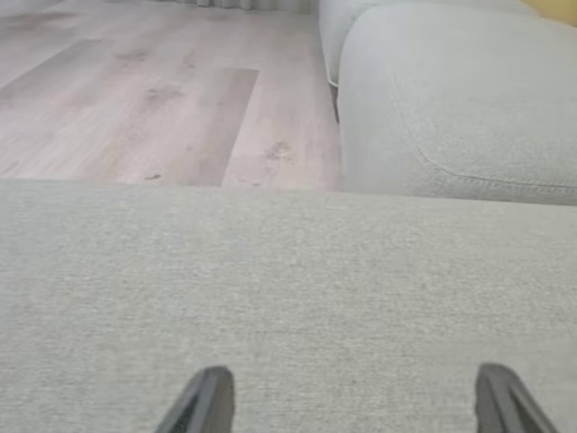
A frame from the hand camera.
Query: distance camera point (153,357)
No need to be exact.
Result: 0.26 m
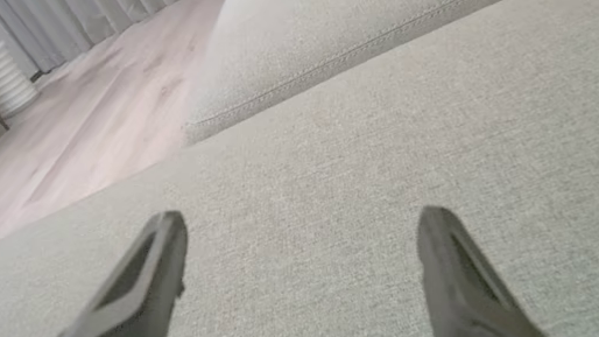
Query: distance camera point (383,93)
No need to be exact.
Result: 0.37 m
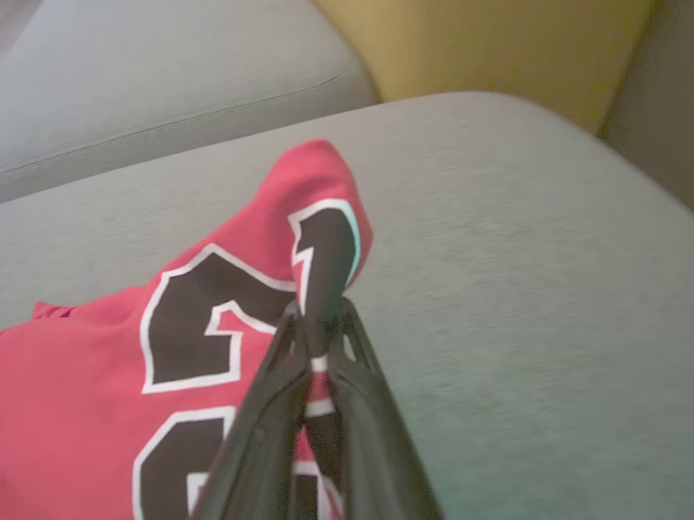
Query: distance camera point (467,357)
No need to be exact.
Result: 0.20 m
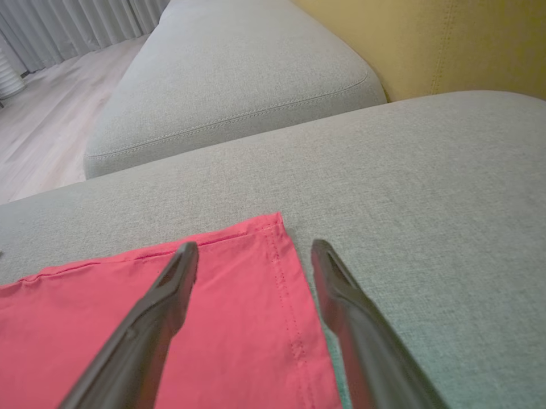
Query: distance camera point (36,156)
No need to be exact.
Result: 1.35 m
